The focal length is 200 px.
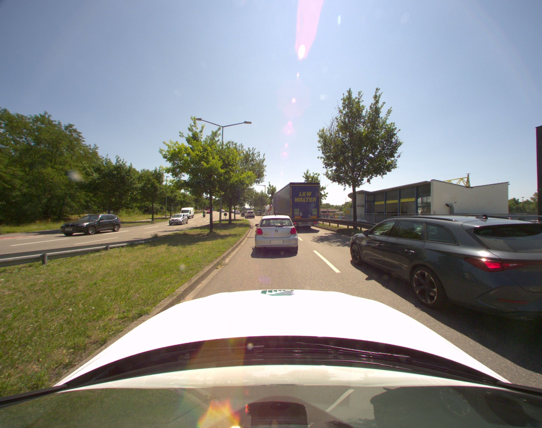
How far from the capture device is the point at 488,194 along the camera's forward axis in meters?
25.6

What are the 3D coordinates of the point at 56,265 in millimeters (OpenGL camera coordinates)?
(-6241, -1491, -5795)

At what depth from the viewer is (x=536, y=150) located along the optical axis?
12.8 m

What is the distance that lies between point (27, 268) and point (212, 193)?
33.2 ft

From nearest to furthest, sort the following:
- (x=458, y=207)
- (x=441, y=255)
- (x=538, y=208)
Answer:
(x=441, y=255) → (x=538, y=208) → (x=458, y=207)

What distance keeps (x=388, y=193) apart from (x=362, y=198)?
19.5ft

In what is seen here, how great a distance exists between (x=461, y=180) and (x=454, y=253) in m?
32.4

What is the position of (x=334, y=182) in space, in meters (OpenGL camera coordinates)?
(4.97, 2.52, -16.94)

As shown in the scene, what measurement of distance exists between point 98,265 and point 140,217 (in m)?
47.4

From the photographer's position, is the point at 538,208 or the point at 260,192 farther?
the point at 260,192

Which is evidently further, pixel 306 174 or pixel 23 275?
pixel 306 174

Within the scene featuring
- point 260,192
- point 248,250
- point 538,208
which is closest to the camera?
point 248,250

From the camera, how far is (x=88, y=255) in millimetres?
7102

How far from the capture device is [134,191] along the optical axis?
26413 mm

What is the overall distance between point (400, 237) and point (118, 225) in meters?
23.3

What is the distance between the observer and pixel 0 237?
1647 centimetres

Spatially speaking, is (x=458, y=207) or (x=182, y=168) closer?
(x=182, y=168)

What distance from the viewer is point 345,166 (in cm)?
1579

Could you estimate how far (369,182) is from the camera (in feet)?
48.0

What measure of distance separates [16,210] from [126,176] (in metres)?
12.3

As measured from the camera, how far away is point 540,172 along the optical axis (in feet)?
41.3

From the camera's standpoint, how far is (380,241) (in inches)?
182

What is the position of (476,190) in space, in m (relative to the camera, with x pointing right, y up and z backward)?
(25.19, 2.75, -25.37)
